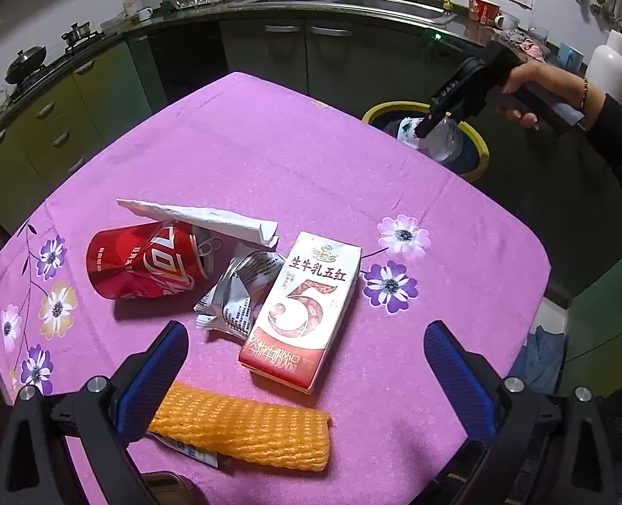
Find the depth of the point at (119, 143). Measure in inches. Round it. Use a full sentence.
From the viewpoint of this photo, the point at (119, 143) is 14 inches away.

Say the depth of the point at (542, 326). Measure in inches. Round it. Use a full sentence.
The distance from the camera to the point at (542, 326) is 34 inches.

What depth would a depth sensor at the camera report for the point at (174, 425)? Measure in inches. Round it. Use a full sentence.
The point at (174, 425) is at a depth of 5 inches.

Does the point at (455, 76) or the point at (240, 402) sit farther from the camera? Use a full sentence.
Between the point at (455, 76) and the point at (240, 402), the object deeper in the scene is the point at (455, 76).

